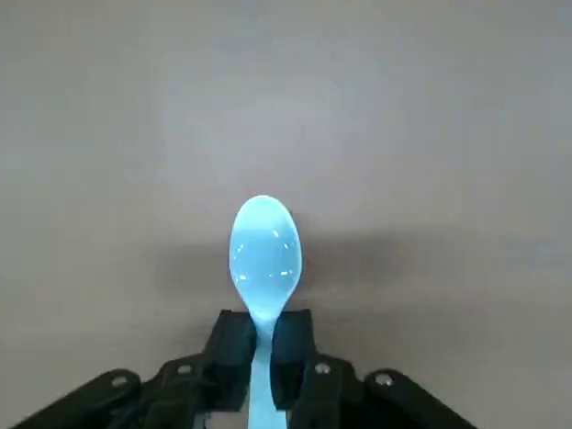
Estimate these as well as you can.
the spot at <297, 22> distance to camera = 20.3 cm
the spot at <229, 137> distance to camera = 20.8 cm
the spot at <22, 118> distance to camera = 20.9 cm
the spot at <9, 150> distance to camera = 21.1 cm
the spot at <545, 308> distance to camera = 21.3 cm
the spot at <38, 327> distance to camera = 21.8 cm
